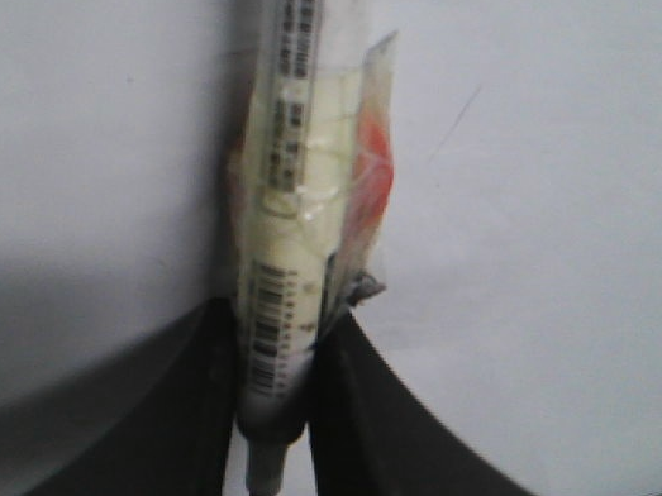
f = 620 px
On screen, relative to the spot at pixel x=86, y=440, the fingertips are higher.
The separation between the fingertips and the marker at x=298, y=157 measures 0.045m.
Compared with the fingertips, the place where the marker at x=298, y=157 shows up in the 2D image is higher.
